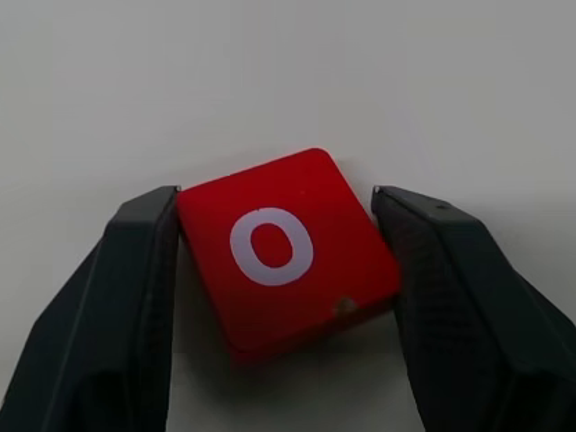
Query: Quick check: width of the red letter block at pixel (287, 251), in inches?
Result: 1.2 in.
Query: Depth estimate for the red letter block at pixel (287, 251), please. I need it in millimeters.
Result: 93 mm.
